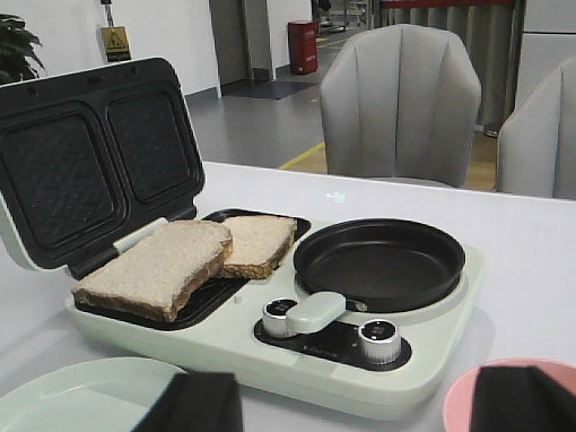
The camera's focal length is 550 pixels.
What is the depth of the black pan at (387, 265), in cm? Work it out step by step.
Real size: about 15.7 cm
Edges: (295, 265), (463, 265)
Size in pixels = 463 - 295 = 168 px
Distance = focal length * real size / size in pixels = 550 * 15.7 / 168 = 51.4 cm
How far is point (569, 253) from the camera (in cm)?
69.5
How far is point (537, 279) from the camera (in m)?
0.640
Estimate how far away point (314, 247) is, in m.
0.572
